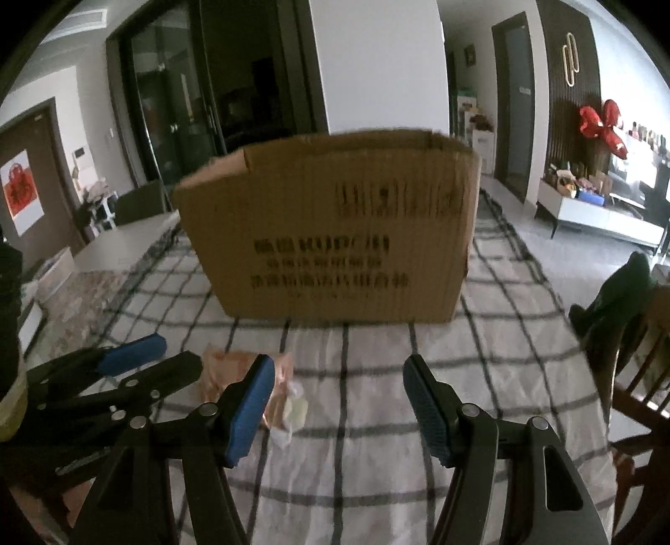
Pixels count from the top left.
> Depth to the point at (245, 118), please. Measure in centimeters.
124
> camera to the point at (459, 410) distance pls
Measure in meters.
0.07
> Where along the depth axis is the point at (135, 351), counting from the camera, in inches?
5
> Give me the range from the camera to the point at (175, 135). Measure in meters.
1.26
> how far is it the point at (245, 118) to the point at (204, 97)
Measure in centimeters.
33
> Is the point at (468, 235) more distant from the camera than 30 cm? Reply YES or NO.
NO
